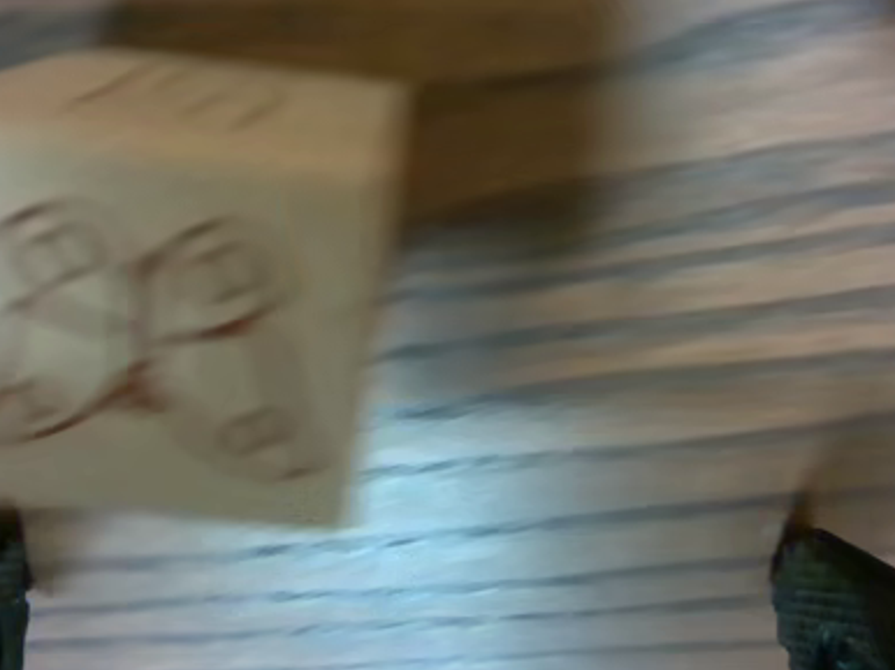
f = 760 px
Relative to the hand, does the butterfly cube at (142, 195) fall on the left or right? left
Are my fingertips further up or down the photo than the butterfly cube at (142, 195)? down
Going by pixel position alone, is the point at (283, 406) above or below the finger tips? above
